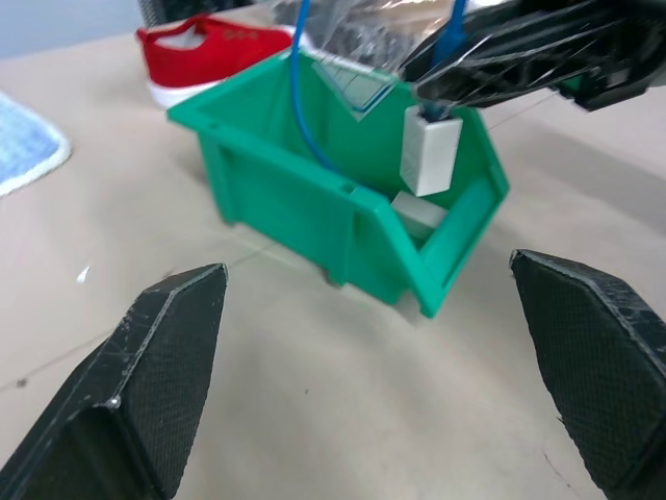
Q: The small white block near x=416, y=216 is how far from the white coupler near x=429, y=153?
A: 8.6cm.
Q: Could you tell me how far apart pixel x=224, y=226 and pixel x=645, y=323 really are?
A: 25.0cm.
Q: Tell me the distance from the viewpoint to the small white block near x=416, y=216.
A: 25.9cm.
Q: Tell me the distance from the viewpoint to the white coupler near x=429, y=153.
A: 17.6cm.
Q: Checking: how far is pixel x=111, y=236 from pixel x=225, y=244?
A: 7.8cm.
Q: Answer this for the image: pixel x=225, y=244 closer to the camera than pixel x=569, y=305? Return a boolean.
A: False
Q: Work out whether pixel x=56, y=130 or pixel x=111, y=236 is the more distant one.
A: Pixel x=56, y=130.
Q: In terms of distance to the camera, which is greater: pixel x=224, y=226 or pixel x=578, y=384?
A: Pixel x=224, y=226.
